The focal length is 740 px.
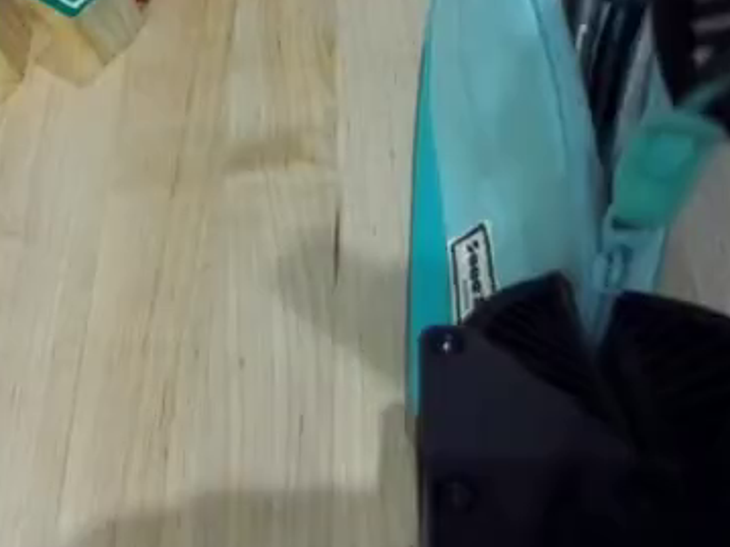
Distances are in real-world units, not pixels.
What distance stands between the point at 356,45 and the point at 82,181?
0.13 m

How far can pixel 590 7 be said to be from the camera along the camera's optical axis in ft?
0.91

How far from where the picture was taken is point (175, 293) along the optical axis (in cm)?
28.3

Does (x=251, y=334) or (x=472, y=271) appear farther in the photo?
(x=251, y=334)

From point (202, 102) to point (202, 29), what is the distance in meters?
0.04

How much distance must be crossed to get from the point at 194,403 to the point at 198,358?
16 millimetres

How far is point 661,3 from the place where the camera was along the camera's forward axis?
0.450 feet

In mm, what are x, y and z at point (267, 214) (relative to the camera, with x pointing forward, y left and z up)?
(294, 38, 23)

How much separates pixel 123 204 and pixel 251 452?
4.43 inches

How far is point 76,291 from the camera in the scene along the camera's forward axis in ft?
0.94

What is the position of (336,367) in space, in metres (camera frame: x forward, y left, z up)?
(0.270, 0.010, -0.034)

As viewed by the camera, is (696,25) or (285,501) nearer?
(696,25)

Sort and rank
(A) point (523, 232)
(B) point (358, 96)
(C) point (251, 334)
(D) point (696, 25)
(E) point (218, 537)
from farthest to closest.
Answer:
(B) point (358, 96)
(C) point (251, 334)
(E) point (218, 537)
(A) point (523, 232)
(D) point (696, 25)

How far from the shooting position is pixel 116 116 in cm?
31.5

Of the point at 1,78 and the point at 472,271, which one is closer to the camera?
the point at 472,271

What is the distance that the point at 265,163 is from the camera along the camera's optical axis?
11.92 inches

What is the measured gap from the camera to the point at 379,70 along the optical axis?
1.043 ft

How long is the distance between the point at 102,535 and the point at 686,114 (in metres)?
0.22

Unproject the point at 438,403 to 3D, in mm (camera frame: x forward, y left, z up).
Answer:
(147, -15, -26)

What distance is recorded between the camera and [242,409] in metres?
0.27

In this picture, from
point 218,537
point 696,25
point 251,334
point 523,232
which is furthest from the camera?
point 251,334

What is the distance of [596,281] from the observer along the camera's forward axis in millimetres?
179

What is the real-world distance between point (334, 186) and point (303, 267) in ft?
0.12
